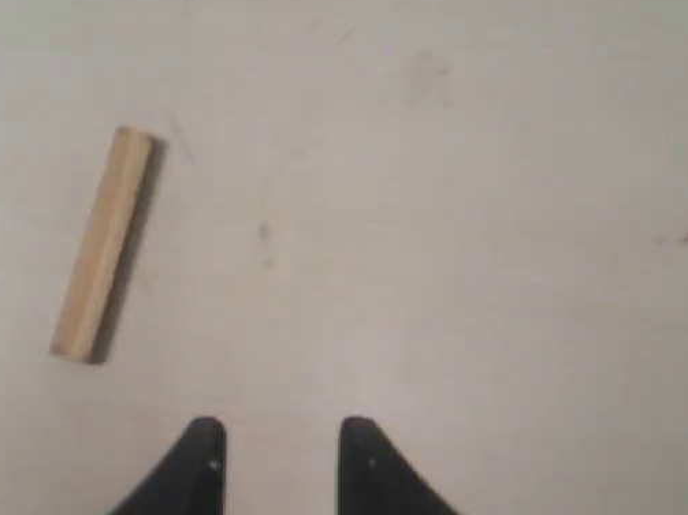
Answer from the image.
need to line the fingers up with the stick, which way, left or right? left
Along the approach axis only, how far from the fingertips to the stick, in cm? Digits only. 17.6
